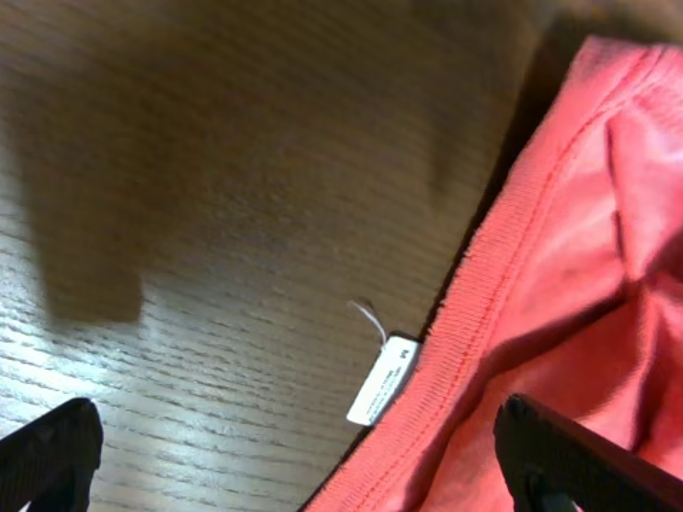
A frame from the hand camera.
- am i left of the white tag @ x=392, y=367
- yes
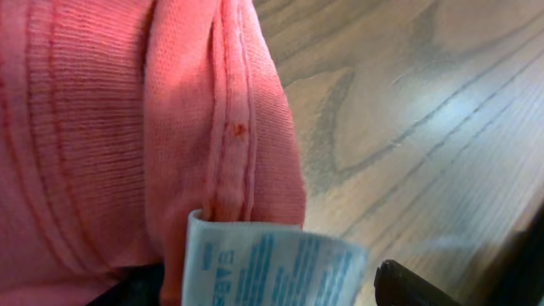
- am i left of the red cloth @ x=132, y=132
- no
